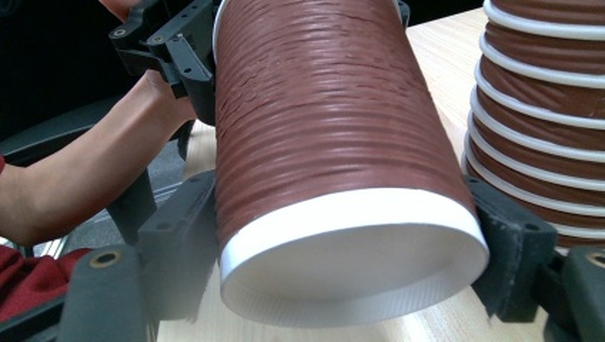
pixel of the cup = (x=321, y=143)
